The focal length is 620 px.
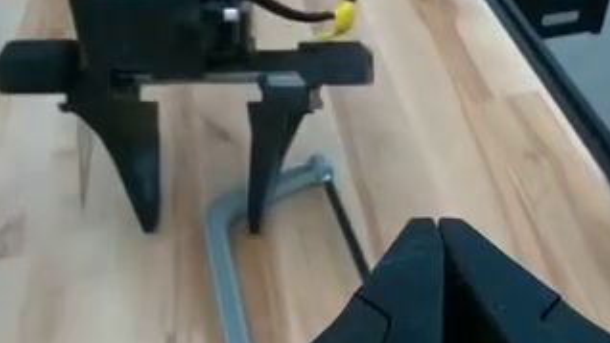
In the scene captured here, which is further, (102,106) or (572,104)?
(572,104)

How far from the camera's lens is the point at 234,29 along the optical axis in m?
0.293

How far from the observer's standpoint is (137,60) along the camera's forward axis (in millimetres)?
266

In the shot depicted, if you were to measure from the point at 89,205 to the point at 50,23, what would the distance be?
21.2cm

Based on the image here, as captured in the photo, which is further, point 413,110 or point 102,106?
point 413,110

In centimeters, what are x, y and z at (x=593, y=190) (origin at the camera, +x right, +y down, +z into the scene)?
(16.1, 1.1, 32.9)

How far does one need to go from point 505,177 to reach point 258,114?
0.478 ft

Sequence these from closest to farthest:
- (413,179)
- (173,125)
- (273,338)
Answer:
(273,338)
(413,179)
(173,125)

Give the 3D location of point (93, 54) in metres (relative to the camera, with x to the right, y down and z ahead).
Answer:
(-0.086, -0.048, 0.267)

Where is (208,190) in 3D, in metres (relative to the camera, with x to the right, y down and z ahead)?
(-0.054, 0.011, 0.366)

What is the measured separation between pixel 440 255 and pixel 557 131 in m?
0.311

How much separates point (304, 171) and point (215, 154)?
61 mm

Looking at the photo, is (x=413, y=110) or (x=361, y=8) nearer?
(x=413, y=110)

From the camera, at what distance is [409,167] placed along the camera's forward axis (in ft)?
1.180

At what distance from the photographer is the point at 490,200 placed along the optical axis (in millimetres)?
335

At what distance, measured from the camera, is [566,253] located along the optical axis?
304mm

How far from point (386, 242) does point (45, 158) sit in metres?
0.219

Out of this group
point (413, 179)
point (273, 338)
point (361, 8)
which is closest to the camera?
point (273, 338)

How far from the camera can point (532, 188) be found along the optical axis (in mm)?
336

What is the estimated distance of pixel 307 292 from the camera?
0.311m

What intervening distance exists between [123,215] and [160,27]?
0.456 feet

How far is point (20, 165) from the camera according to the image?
1.310 ft

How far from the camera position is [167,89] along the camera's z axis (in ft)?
1.433
